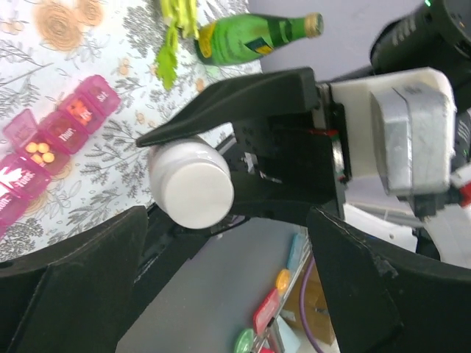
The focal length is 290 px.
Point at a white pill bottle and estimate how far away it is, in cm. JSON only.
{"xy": [192, 187], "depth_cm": 15.5}
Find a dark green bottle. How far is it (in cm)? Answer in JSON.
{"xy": [236, 40], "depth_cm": 39.8}
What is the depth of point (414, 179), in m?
0.118
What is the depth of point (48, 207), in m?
0.300
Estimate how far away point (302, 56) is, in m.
0.592
